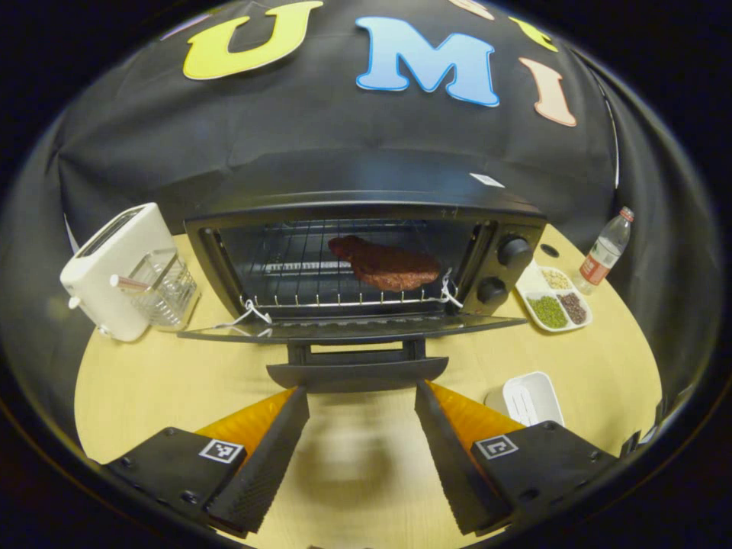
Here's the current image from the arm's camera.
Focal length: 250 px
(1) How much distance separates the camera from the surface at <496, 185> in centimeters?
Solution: Depth: 20.7 centimeters.
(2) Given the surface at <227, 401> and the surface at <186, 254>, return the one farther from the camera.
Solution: The more distant is the surface at <186, 254>.
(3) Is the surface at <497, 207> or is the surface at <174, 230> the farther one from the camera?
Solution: The surface at <174, 230>, I'd say.
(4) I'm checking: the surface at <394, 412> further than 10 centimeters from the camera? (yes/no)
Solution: yes
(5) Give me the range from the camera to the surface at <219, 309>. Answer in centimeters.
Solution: It's 30.6 centimeters away.
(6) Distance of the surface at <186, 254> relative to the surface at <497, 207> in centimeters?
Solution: Around 54.8 centimeters, point to point.
